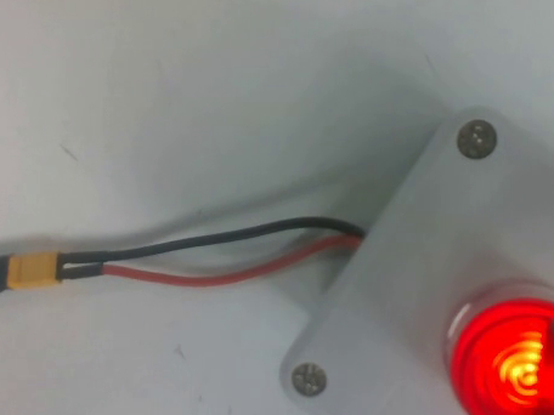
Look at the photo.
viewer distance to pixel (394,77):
8 in
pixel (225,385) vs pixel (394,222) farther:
pixel (225,385)
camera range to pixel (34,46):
9 in
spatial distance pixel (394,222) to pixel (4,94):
5 in
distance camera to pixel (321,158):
8 in
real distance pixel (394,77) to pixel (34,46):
4 in
